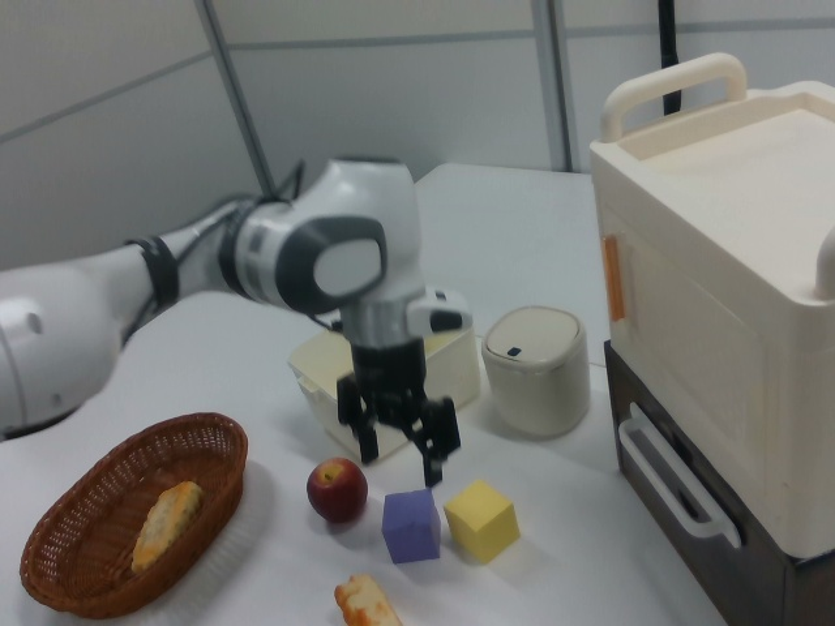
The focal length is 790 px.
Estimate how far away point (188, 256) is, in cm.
71.1
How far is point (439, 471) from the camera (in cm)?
81.5
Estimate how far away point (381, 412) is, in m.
0.827
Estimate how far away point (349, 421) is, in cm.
87.2
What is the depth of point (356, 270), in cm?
68.2
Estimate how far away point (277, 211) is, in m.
0.680
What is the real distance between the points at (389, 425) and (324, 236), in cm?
25.3
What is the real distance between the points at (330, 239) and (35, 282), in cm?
22.7
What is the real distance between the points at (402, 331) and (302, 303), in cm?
12.3
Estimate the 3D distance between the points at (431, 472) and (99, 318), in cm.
39.0
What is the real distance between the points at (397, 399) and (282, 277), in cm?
21.1
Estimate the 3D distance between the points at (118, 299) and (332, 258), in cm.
17.6
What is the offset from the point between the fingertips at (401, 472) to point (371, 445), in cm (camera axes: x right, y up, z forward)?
-3.4, 2.6, 2.0
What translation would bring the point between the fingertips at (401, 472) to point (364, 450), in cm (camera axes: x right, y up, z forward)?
-4.1, 2.2, 1.3
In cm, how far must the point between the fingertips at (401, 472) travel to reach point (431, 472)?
5.4
